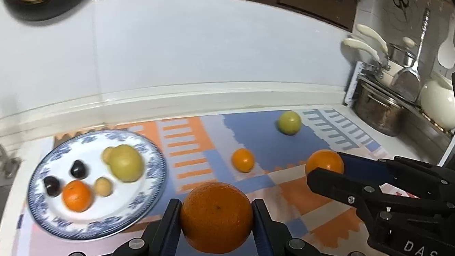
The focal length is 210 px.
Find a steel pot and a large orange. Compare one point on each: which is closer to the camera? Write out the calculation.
Steel pot: pixel (378, 113), depth ≈ 48.3 cm
Large orange: pixel (216, 217), depth ≈ 10.1 cm
Comparison: 10.1 < 48.3
Closer: large orange
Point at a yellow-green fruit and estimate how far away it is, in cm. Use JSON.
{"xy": [124, 163], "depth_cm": 24.8}
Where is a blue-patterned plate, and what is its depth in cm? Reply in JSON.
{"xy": [149, 192], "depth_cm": 24.9}
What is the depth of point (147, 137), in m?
0.354
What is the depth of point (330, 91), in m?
0.568
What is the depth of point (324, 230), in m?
0.236
